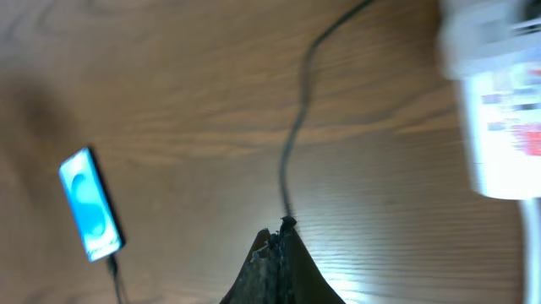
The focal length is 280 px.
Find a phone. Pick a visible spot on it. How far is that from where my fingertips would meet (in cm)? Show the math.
Where the fingertips would meet: pixel (267, 251), depth ≈ 9.5 cm
Phone: pixel (96, 222), depth ≈ 39.4 cm
Forward = object depth − fingertip depth = 39.4 − 9.5 = 29.9 cm
Right of the fingertips ≈ -24.7 cm
Down from the fingertips ≈ 6.9 cm
Total distance = √(forward² + right² + down²) = √(29.9² + (-24.7)² + 6.9²) = 39.4 cm
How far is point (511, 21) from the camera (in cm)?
18.5
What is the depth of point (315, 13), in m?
0.286
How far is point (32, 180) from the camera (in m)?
0.456
